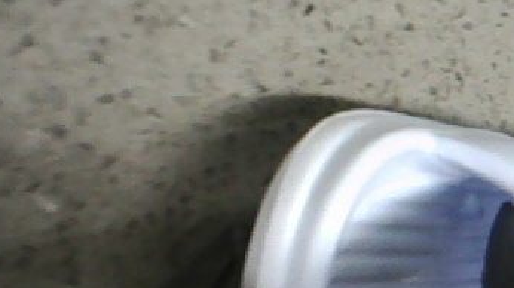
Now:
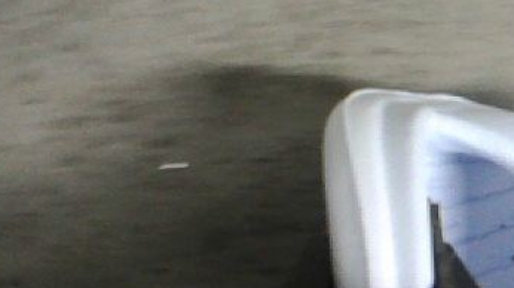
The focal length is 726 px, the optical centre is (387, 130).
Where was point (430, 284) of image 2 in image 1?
moved
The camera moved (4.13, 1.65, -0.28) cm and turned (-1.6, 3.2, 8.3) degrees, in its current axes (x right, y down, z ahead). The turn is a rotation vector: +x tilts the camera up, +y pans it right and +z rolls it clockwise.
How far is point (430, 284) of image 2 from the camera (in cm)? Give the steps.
In image 1: it moved, so can't triangulate
Depth ≈ 10.7 cm
